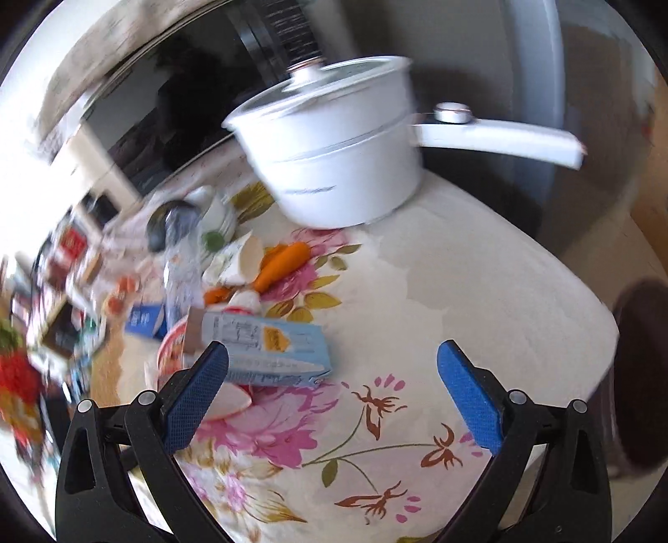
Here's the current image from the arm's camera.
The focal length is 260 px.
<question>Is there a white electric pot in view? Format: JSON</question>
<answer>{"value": true}</answer>
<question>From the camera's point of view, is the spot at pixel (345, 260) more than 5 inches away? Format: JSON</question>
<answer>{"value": true}</answer>
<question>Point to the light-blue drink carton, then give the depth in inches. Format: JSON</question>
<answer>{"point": [269, 349], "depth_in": 7.4}</answer>
